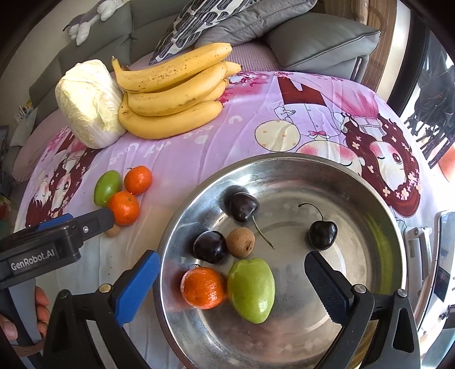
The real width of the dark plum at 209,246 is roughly 0.030 m.
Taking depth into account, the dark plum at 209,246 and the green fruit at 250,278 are 0.046 m apart.
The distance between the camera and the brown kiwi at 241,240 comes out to 0.142 m.
